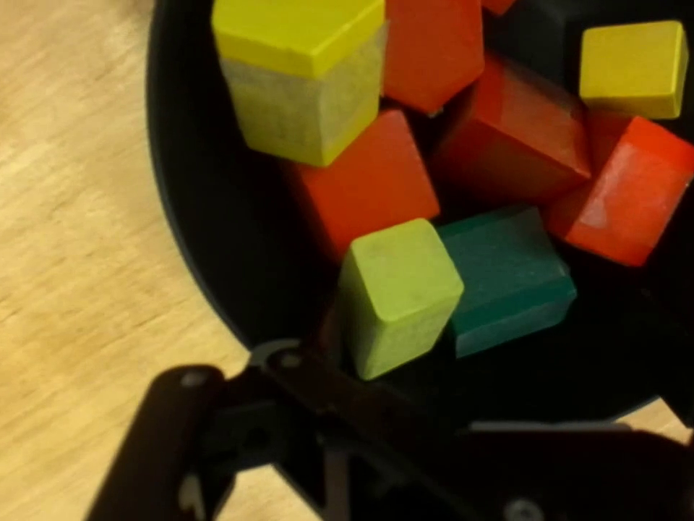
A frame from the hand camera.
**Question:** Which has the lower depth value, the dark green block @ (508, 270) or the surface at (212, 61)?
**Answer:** the surface at (212, 61)

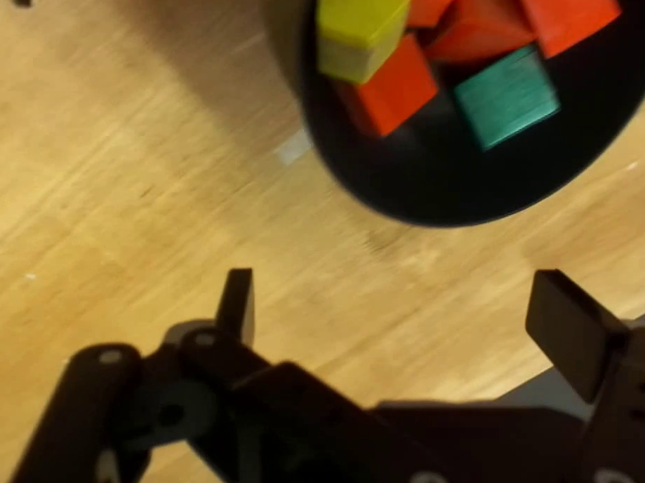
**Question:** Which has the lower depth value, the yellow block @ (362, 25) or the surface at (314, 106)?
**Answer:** the yellow block @ (362, 25)

